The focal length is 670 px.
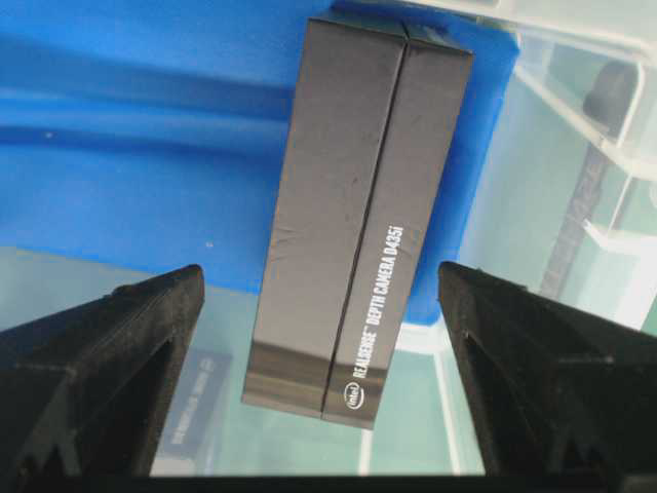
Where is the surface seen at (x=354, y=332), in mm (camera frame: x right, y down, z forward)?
(11, 29, 248)

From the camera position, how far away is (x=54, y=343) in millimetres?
100

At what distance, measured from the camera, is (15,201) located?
1.109 ft

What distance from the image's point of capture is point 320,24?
0.209 m

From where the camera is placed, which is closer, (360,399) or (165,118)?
(360,399)

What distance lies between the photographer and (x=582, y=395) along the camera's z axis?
3.42 inches

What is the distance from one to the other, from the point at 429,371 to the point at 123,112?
0.206m

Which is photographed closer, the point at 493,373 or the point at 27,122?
the point at 493,373

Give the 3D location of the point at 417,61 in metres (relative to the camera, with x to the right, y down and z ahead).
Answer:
(0.029, -0.061, 0.210)

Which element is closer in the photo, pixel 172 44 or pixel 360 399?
pixel 360 399

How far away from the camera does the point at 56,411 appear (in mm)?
88

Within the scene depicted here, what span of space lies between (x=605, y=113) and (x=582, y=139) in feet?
0.062

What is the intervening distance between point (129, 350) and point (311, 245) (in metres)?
0.129

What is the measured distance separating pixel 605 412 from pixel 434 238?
0.241 meters

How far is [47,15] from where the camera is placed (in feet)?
0.999

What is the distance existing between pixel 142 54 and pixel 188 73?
0.022 m

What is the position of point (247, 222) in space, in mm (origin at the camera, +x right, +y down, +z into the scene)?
(-38, -16, 334)

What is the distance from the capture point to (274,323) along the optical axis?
0.249 m

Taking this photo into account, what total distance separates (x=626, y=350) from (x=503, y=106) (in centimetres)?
22.5

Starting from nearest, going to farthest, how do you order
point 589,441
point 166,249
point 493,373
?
point 589,441
point 493,373
point 166,249

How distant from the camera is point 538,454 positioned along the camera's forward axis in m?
0.114

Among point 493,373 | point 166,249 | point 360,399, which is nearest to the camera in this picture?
point 493,373

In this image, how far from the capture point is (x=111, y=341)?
0.344ft
